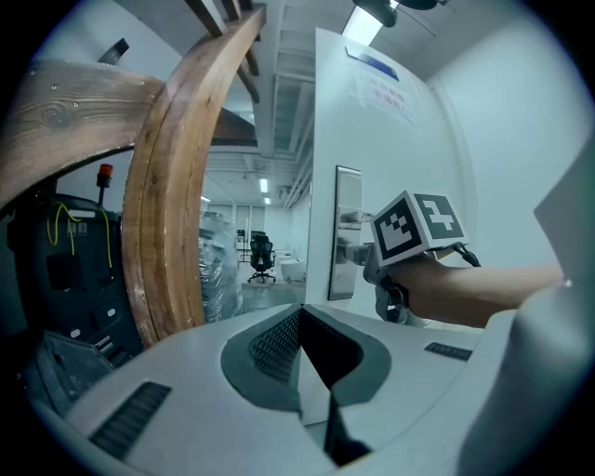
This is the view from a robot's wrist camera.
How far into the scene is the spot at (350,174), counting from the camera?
301 mm, roughly.

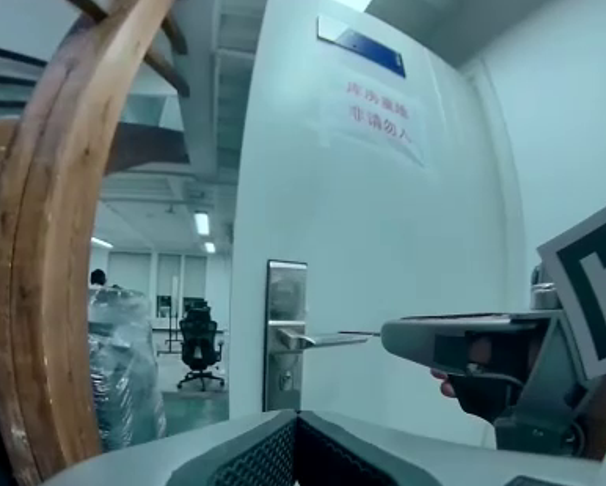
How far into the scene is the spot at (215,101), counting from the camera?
1455 mm, roughly.

